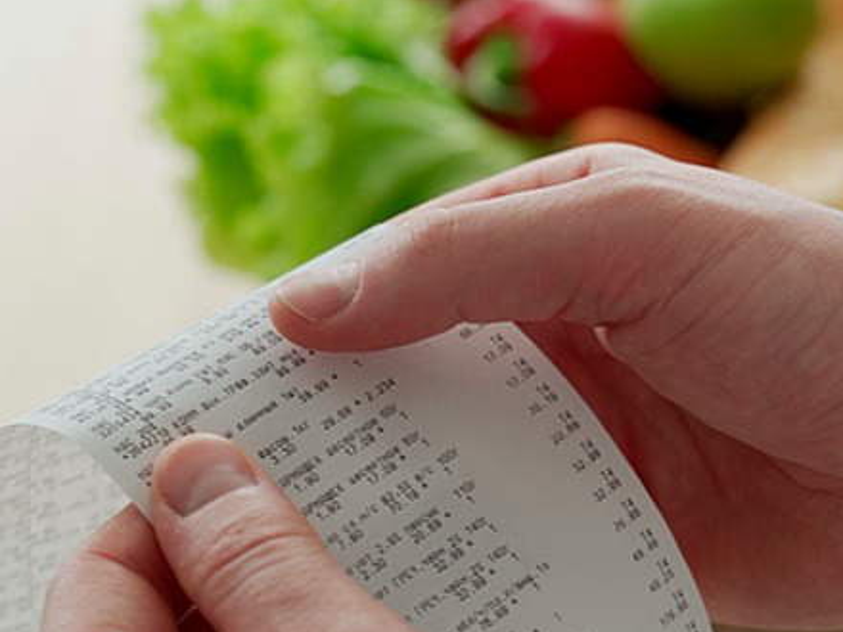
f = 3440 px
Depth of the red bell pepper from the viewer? 4.2 feet
